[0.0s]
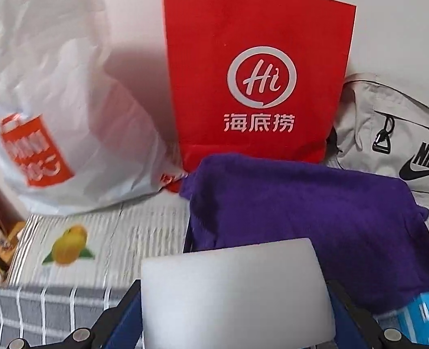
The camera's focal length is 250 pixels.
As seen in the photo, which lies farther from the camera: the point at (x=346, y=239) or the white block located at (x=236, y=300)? the point at (x=346, y=239)
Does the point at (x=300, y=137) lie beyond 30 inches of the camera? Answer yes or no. no
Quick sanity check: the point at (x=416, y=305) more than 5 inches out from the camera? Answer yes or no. yes
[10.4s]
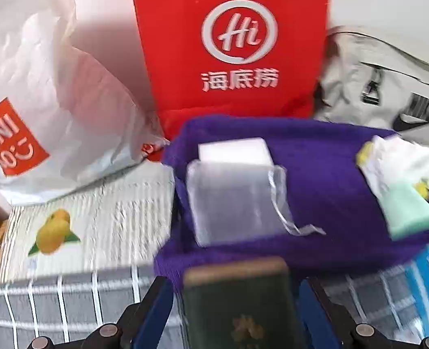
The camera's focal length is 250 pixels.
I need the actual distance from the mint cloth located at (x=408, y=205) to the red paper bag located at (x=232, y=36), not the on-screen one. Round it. 11 inches
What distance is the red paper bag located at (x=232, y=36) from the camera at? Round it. 10 inches
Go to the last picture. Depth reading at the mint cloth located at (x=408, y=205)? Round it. 9 inches
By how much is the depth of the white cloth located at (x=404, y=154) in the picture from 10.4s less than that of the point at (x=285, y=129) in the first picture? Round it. 4 inches
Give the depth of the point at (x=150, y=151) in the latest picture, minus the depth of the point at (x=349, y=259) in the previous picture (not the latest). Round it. 3 inches
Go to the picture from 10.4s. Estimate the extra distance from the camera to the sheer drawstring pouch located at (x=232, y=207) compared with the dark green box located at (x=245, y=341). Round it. 5 inches
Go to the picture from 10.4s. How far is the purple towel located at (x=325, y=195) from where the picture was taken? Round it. 11 inches
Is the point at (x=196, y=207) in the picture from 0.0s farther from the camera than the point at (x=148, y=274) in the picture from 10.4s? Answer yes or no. yes
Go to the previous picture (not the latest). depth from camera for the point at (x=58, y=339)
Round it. 7 inches
